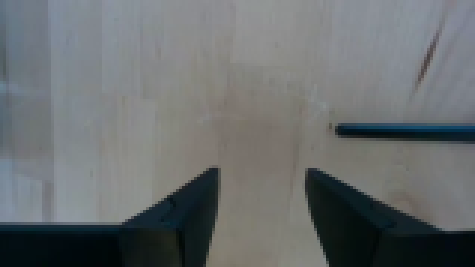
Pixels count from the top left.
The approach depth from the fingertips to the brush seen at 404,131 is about 15 mm.
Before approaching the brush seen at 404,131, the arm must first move 72 mm to the right and 17 mm up.
